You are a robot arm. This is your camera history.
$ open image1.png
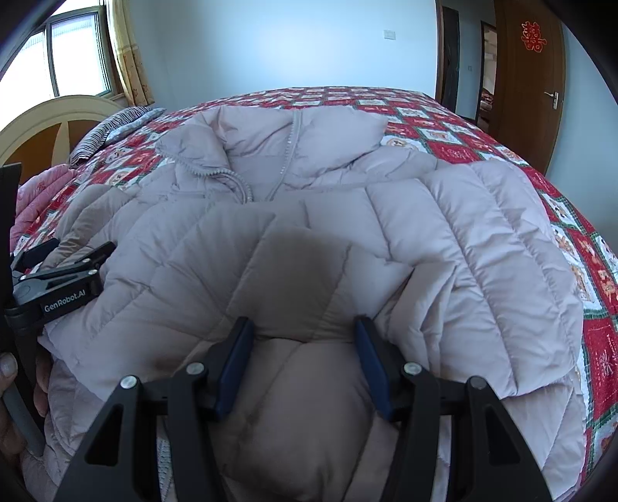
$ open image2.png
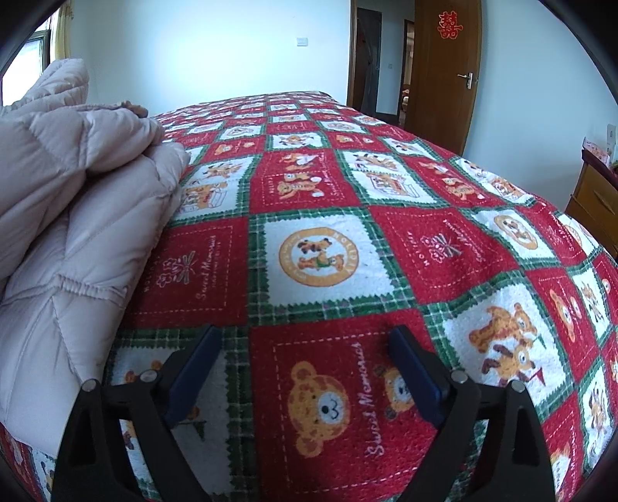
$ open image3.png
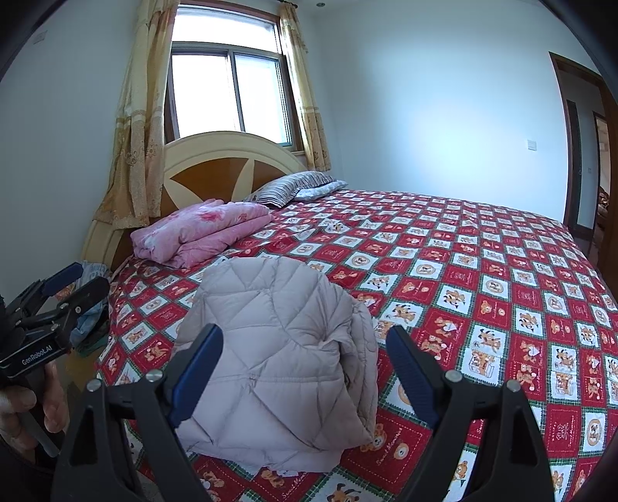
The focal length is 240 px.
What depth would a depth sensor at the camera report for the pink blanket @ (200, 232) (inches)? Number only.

31.6

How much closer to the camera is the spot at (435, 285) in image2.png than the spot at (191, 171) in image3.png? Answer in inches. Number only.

41.4

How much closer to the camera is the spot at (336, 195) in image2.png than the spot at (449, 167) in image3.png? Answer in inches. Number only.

60.8

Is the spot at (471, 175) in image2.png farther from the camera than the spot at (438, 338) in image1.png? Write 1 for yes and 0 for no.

1

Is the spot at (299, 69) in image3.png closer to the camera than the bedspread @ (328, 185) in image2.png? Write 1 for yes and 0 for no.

0

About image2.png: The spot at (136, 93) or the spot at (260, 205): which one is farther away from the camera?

spot at (136, 93)

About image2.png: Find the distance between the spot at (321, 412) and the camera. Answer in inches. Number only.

3.4

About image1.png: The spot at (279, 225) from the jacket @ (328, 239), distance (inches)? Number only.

1.1

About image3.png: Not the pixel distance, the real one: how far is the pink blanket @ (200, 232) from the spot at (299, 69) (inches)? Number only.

68.6

